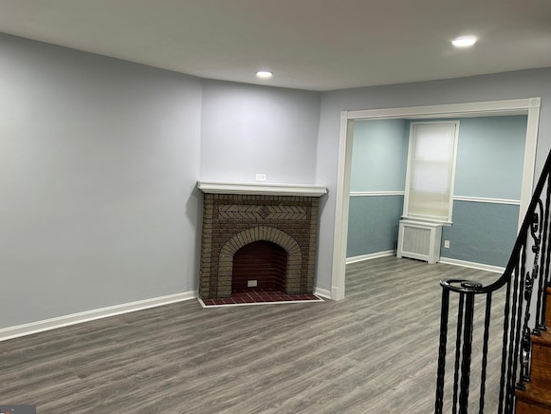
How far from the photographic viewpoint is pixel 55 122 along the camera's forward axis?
3.76 metres

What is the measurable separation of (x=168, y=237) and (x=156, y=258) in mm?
243

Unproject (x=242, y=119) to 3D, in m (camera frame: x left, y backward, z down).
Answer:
(0.37, -5.05, -0.98)

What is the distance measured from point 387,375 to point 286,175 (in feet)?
8.56

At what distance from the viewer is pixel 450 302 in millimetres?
5346

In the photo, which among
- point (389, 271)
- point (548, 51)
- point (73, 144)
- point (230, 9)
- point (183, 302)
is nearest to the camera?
point (230, 9)

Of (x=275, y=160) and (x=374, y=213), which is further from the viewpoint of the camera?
(x=374, y=213)

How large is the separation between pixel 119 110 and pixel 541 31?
3.38 meters

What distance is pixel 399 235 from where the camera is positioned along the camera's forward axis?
7.89m

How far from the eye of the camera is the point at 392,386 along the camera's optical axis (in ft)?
10.6

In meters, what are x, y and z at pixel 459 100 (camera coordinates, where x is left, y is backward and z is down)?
(-1.71, -4.23, -0.99)

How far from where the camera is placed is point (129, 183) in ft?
14.1

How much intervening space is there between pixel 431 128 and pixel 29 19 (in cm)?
633

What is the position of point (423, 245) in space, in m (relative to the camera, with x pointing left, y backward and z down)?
(-2.46, -7.60, 0.64)

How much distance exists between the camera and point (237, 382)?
316 centimetres

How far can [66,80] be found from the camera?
12.4ft

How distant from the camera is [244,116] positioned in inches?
199

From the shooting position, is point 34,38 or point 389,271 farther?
point 389,271

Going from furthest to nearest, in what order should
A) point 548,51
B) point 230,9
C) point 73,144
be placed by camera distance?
point 73,144 → point 548,51 → point 230,9

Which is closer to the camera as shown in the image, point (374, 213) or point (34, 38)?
point (34, 38)

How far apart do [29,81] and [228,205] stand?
2223mm

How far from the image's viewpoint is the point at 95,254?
13.6ft

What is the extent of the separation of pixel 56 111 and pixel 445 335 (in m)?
3.43
